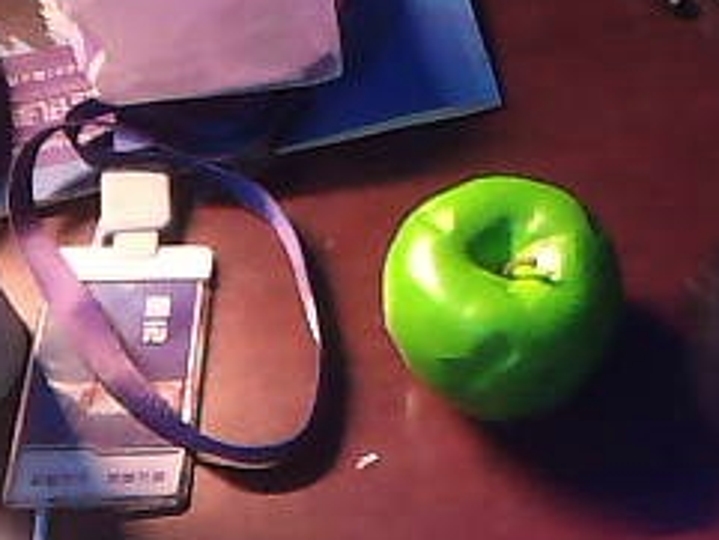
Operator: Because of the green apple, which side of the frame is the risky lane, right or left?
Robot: Right
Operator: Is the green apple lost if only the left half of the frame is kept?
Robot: Yes
